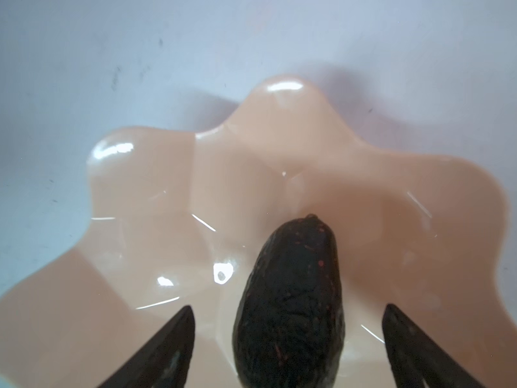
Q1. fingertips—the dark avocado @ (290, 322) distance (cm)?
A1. 0.3 centimeters

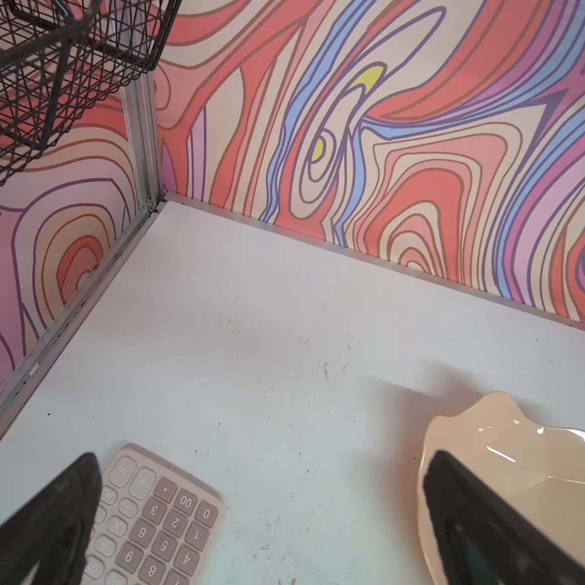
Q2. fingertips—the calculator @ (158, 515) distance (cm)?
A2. 25.7 centimeters

